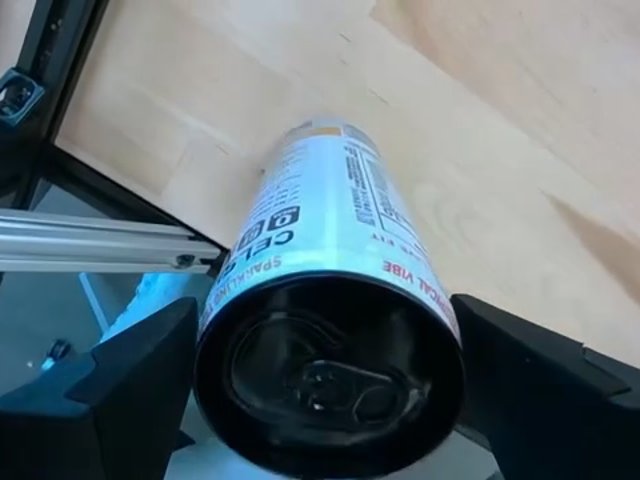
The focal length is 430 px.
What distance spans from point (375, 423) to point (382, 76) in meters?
0.17

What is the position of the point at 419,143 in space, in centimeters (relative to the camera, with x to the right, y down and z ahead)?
(4.9, -4.8, 22.1)

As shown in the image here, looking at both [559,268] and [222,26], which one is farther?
[559,268]

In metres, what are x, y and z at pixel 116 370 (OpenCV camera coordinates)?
(-0.033, 0.021, 0.066)

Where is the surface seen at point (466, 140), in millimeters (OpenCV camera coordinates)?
(72, -49, 220)

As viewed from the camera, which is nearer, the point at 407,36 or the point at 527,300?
the point at 407,36

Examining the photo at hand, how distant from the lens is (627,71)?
0.21 meters

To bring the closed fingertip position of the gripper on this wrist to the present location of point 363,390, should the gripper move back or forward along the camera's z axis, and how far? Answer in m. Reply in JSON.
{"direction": "back", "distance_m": 0.021}

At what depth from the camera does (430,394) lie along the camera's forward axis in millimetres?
89

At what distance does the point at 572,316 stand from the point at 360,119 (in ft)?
0.56

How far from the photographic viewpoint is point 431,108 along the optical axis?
0.699 feet

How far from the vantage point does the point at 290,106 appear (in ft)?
0.70

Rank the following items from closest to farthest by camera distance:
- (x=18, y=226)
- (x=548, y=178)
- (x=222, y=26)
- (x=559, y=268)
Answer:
(x=18, y=226)
(x=222, y=26)
(x=548, y=178)
(x=559, y=268)

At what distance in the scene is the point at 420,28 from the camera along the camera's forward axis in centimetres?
19.8

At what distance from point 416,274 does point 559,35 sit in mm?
170

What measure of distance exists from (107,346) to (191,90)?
16.6 cm

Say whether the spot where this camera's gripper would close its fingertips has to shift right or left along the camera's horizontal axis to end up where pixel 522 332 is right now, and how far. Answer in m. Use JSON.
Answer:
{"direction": "right", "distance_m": 0.038}

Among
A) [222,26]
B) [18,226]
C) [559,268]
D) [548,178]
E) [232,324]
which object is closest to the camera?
[232,324]

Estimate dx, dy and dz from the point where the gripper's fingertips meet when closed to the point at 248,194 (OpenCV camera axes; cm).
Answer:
(-4.0, -4.5, 12.3)

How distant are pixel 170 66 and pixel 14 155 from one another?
0.09 metres

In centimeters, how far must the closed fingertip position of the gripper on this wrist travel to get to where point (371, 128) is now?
13.3

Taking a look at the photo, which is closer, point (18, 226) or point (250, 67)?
point (18, 226)

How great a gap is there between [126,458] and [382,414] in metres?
0.05

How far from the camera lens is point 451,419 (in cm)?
8.8

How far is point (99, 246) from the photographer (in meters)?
0.20

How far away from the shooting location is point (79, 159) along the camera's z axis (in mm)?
225

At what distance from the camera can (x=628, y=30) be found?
19.8 centimetres
